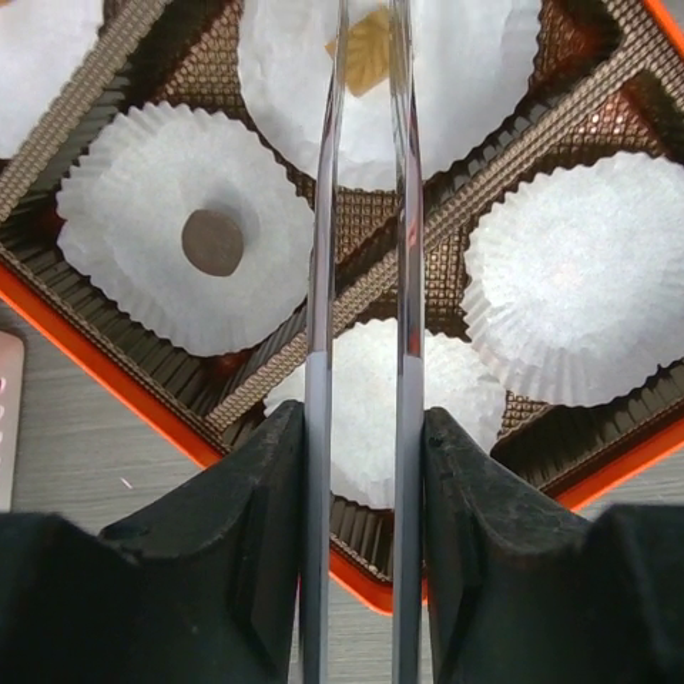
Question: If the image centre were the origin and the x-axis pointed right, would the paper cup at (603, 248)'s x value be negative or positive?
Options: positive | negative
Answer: positive

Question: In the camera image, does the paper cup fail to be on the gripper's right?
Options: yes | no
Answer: no

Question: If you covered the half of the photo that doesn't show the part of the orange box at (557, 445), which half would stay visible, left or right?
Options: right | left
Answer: right

